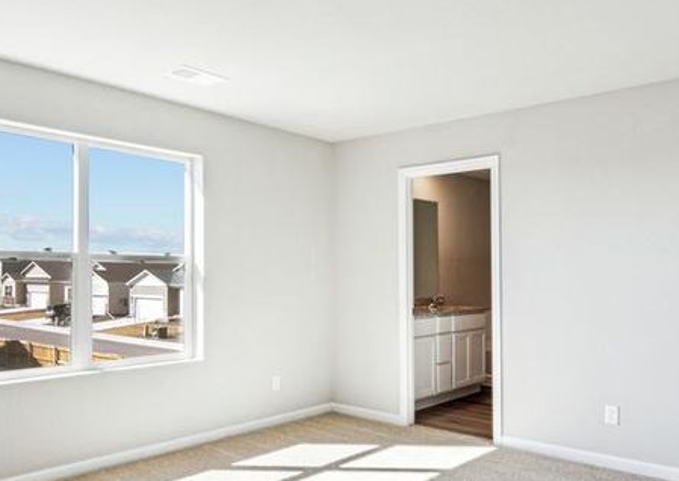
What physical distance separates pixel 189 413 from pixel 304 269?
1660mm

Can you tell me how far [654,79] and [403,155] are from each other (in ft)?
6.04

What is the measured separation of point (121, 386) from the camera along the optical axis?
13.4ft

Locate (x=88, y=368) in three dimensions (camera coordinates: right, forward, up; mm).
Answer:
(-1608, 3936, -820)

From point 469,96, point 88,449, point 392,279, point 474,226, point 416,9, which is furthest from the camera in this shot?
point 474,226

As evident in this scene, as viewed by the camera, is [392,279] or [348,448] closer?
[348,448]

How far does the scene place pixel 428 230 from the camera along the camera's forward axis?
7142 mm

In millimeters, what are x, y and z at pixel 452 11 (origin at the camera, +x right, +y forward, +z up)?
(501, 3130, 1049)

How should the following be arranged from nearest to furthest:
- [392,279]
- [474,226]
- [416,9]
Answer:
1. [416,9]
2. [392,279]
3. [474,226]

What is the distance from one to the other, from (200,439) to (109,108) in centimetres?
242

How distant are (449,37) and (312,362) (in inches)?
125

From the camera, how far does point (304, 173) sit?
5.67 metres

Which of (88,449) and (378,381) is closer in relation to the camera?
(88,449)

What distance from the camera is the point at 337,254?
19.4 ft

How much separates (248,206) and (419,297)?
2537mm

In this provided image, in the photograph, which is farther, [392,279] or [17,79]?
[392,279]

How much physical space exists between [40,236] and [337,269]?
2.82 meters

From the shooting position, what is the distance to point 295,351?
5.50m

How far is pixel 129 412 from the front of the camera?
13.5 ft

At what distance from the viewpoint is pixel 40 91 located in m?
3.68

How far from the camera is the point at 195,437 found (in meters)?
4.55

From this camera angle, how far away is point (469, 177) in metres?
8.50

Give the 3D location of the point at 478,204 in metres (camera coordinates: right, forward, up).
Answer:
(1.74, 8.71, 0.44)
